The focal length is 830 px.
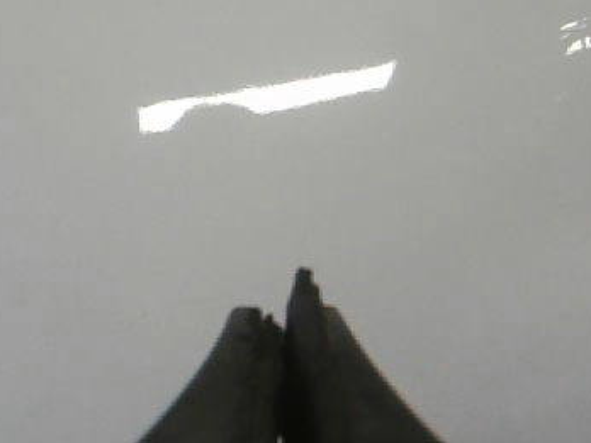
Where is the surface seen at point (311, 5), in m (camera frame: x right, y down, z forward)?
(0.008, -0.104, 0.397)

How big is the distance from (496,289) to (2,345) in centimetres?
23.3

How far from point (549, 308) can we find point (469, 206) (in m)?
0.065

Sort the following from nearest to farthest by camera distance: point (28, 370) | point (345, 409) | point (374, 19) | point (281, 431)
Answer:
point (345, 409)
point (281, 431)
point (28, 370)
point (374, 19)

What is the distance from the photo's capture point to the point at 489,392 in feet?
1.361

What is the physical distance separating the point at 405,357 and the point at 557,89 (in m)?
0.156

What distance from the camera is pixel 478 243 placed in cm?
41.4

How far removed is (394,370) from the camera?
0.406 m

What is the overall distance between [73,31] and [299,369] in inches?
11.87

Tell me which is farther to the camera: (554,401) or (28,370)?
(554,401)

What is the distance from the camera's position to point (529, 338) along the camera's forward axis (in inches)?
16.48

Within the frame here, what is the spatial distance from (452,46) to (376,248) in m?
0.108

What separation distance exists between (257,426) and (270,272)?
0.305 meters

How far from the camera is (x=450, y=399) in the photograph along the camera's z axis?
411 millimetres

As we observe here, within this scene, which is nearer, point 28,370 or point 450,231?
point 28,370

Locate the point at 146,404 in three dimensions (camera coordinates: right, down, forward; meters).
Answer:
(-0.067, 0.083, 0.382)

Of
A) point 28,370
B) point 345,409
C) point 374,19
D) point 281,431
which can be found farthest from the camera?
point 374,19

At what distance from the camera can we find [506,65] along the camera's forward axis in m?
0.417

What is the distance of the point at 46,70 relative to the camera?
372 mm

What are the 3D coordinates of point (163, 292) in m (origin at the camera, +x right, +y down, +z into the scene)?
(-0.060, 0.033, 0.384)

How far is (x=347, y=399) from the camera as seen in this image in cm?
9.3

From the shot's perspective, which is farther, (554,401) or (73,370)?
(554,401)

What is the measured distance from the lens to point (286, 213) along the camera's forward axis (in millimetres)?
395
